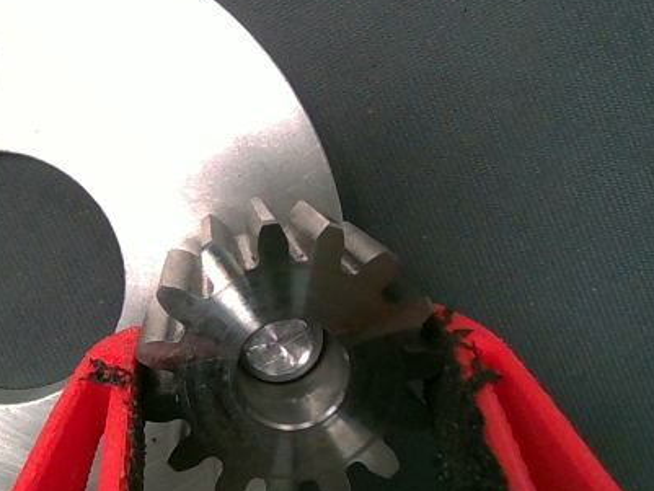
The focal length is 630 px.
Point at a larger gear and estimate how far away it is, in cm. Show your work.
Position in the image: (287, 361)
Edges: (151, 320), (415, 397)
Size in pixels = √((415 − 151)² + (397 − 320)²) = 275 px
Physical size ≈ 3.8 cm
Depth = focal length × physical size ÷ size in pixels = 630 × 3.8 ÷ 275 = 8.7 cm
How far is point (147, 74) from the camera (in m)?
0.115
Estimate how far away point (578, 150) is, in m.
0.123
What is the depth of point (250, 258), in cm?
8.5
